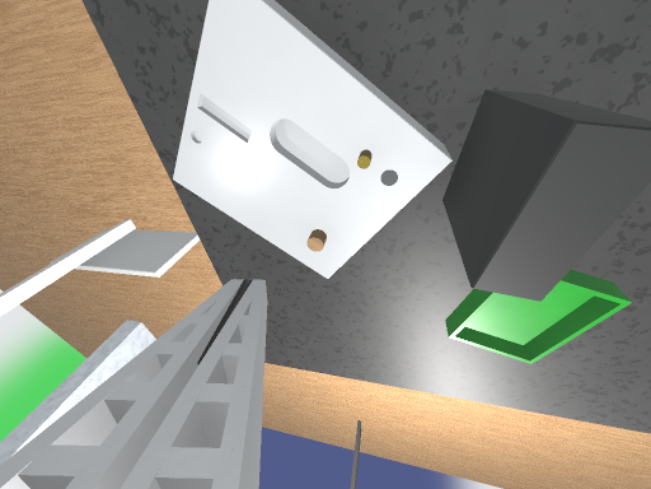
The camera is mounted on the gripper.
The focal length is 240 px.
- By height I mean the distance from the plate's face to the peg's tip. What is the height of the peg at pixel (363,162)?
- 1.5 centimetres
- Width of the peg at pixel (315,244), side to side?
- 1.6 centimetres
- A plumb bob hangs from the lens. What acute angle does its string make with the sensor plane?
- 51°
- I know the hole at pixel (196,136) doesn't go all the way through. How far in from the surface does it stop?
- 0.4 centimetres
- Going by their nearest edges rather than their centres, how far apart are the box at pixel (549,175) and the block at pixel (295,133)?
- 1.5 centimetres
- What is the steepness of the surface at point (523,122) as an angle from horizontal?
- 90°
